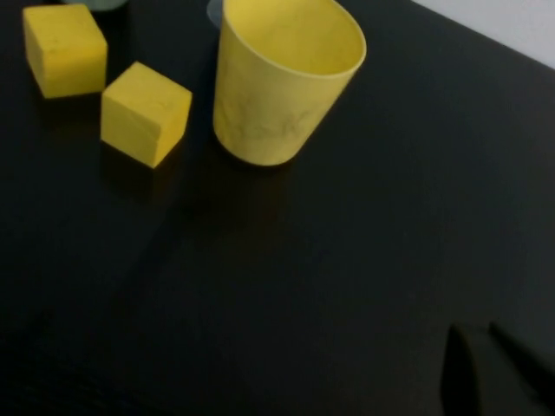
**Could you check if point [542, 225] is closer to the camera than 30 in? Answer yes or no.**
yes

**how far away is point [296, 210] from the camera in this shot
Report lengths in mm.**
About 324 mm from the camera.

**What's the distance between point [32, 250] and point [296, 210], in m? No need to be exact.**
It's about 0.15 m.

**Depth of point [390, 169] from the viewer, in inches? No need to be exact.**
Estimated at 15 in.

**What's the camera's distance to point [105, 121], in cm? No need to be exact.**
Close to 30 cm.

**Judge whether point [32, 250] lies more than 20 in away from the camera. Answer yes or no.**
no

